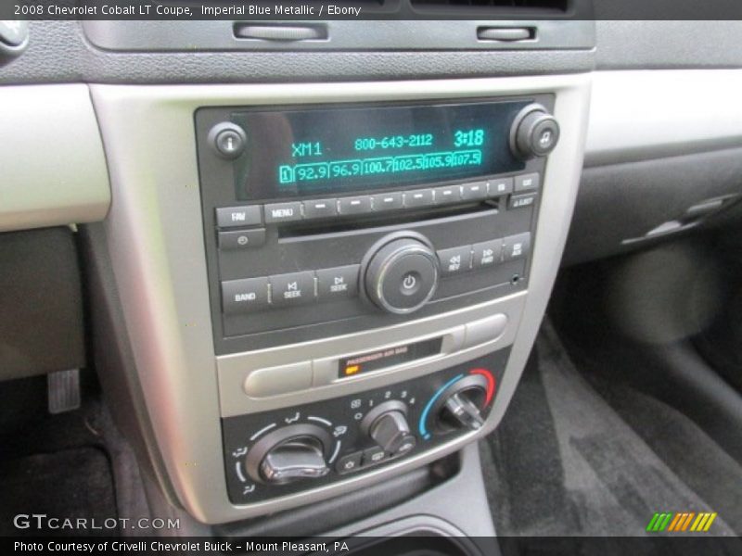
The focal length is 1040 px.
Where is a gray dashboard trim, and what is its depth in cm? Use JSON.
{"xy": [180, 259], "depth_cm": 56.1}
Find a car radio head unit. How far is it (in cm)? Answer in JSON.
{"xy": [365, 211], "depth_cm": 58.7}
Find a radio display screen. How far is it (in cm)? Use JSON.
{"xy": [371, 148], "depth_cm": 57.8}
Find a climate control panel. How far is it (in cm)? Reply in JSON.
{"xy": [355, 432], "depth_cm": 69.1}
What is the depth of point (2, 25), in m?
0.499
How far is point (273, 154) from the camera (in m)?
0.557
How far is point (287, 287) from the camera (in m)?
0.588
